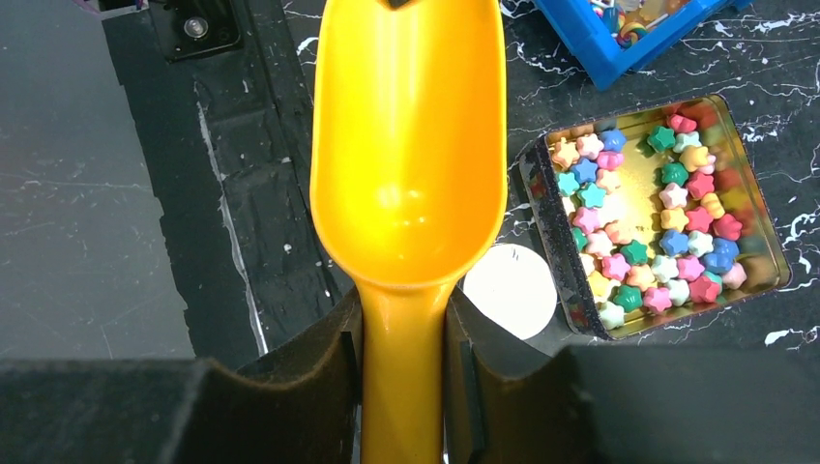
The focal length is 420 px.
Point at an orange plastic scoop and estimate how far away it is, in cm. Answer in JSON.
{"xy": [405, 144], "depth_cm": 13.6}
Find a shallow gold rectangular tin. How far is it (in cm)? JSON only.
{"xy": [764, 233], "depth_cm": 34.5}
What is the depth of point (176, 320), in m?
0.338
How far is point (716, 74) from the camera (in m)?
0.412
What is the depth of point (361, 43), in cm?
12.7
